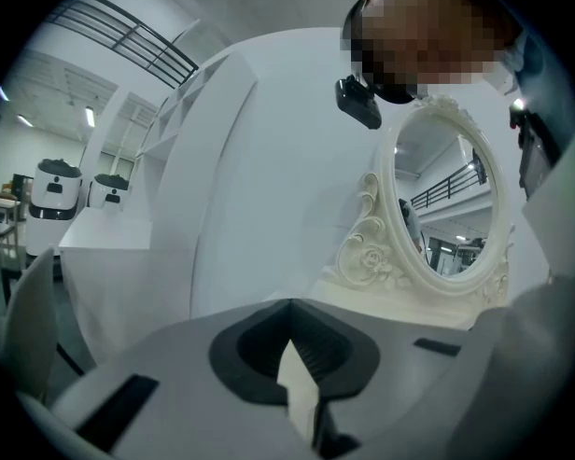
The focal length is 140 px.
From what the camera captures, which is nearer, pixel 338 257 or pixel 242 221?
pixel 338 257

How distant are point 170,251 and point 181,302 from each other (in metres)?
0.300

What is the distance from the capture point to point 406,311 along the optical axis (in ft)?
0.800

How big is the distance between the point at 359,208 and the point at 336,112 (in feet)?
1.257

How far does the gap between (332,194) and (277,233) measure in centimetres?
22.2

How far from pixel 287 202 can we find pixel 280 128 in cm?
33.9

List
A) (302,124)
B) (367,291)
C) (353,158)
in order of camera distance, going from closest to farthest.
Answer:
(367,291) → (353,158) → (302,124)

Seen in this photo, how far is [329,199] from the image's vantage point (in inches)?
16.52

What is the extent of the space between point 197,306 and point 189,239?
36.8 centimetres

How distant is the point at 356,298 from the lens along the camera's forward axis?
1.006ft

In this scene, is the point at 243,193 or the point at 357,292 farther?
the point at 243,193

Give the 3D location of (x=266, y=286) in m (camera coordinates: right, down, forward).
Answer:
(-0.075, 0.204, 0.477)

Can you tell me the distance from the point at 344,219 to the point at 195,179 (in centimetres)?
63.5

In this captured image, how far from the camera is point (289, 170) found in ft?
1.574

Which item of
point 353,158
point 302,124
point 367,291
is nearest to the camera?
point 367,291

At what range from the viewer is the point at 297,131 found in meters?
0.481

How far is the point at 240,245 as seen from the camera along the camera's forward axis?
535 mm

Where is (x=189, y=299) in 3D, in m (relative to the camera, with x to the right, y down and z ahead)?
(-0.533, 0.374, 0.623)

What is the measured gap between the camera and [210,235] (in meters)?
0.607

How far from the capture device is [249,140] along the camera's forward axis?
0.572 m

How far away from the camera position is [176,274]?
547mm

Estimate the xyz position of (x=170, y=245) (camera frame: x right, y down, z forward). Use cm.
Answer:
(-50.6, 6.9, 50.2)
